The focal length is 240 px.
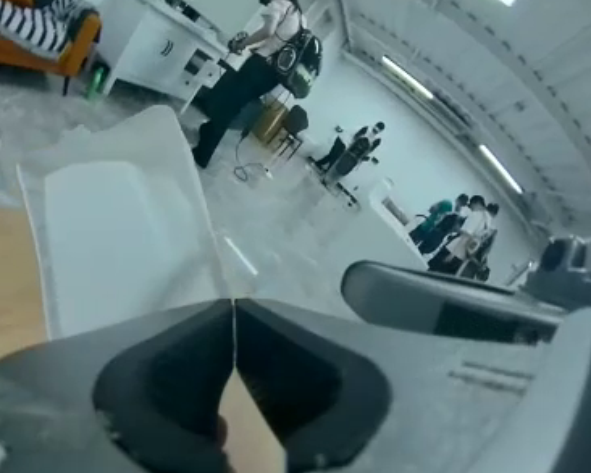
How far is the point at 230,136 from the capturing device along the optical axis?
2632mm

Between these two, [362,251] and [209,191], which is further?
[362,251]

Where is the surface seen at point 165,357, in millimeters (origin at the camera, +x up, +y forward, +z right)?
(-39, 67, -37)

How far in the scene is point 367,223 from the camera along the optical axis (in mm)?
2120

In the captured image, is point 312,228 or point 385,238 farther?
point 312,228

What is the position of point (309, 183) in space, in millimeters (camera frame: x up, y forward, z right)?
(813, 3794, 229)

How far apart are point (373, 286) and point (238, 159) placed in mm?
2389

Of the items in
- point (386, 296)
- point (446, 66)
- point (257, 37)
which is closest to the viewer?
point (386, 296)

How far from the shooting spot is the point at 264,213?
1869 millimetres

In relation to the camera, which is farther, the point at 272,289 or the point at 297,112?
the point at 297,112

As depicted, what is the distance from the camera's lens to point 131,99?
1.428 meters

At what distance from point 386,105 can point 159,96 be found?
4.271 meters

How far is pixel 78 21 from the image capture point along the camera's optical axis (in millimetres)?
596

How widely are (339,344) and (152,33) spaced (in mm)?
1953

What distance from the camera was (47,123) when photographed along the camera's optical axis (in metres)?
0.684

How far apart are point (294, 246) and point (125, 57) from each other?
6.096 feet

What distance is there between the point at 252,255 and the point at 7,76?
69.81 inches

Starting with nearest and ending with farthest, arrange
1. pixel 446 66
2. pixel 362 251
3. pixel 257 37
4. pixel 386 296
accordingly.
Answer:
pixel 386 296
pixel 257 37
pixel 362 251
pixel 446 66

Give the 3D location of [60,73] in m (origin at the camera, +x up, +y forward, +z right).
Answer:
(0.826, 0.708, -1.219)

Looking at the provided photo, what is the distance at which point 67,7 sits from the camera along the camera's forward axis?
0.566 metres

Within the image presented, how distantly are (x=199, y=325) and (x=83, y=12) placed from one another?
1596 millimetres

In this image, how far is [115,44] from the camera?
102.9cm

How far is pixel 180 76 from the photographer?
162.2 centimetres
